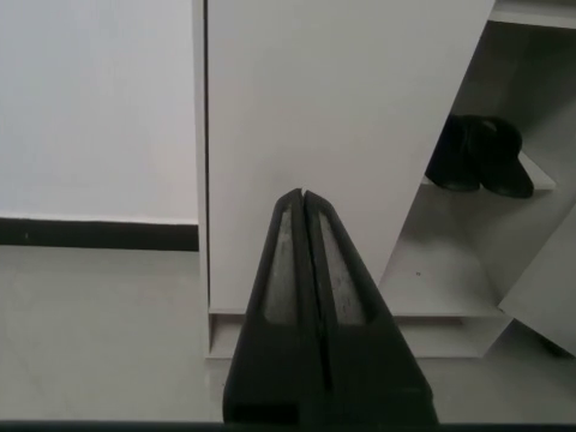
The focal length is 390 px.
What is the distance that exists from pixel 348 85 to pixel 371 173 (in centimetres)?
11.0

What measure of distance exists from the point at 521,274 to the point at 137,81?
0.69 m

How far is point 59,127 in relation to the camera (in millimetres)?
666

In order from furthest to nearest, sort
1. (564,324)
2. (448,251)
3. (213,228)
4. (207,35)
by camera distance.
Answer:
(448,251)
(564,324)
(213,228)
(207,35)

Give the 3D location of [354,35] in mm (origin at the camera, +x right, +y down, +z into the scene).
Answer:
(57, -157, 345)

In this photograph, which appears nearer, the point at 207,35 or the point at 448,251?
the point at 207,35

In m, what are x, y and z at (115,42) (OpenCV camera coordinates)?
(-0.263, -0.265, 0.589)

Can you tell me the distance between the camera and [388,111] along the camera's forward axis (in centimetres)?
39.7

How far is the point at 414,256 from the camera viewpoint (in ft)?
2.44

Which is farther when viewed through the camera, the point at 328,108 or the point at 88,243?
the point at 88,243

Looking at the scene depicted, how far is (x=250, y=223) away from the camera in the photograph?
18.36 inches

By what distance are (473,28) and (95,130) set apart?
0.59 m

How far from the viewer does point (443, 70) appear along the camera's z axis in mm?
378

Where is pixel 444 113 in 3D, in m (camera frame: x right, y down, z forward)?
(0.159, -0.105, 0.408)

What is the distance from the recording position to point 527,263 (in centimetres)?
63.0

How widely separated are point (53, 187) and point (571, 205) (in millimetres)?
865

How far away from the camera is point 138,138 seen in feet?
2.26

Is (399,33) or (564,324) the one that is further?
(564,324)

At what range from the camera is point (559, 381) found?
0.77 meters

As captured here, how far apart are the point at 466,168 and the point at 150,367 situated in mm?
597

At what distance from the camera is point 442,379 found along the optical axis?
732 millimetres

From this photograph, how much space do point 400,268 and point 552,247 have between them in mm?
233

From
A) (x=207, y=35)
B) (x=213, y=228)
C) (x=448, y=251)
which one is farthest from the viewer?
(x=448, y=251)
